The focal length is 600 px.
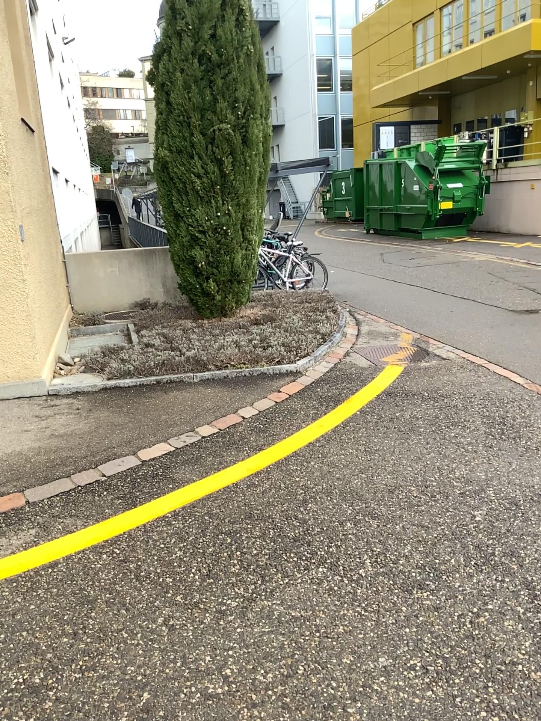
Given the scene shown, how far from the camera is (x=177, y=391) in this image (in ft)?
15.7

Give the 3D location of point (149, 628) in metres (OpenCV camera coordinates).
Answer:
(-0.44, 1.02, 2.21)

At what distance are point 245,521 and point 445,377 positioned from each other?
103 inches

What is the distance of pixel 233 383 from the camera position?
16.1 feet

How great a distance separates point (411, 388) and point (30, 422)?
284cm

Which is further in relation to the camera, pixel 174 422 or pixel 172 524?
pixel 174 422

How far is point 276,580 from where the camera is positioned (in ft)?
8.08

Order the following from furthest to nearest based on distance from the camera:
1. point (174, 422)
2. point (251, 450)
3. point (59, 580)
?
point (174, 422), point (251, 450), point (59, 580)

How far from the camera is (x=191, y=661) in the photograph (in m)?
2.04

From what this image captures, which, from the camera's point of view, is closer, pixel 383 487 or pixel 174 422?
pixel 383 487

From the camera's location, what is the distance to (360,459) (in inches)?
140

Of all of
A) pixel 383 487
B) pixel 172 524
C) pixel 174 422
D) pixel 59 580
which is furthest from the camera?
pixel 174 422

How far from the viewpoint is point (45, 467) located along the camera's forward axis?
355 centimetres

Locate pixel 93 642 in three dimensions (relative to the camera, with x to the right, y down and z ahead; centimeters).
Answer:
(-63, 103, 213)

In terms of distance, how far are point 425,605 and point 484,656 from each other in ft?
0.95

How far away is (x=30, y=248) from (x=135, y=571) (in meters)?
2.98

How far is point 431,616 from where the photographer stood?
222 centimetres

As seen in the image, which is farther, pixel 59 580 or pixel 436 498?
pixel 436 498

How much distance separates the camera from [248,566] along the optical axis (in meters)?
2.57

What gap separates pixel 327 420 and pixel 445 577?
181 cm

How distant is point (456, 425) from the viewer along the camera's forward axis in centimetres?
403

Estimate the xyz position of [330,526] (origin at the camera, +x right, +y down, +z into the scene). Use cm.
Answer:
(29, 83, 285)

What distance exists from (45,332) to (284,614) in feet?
11.1
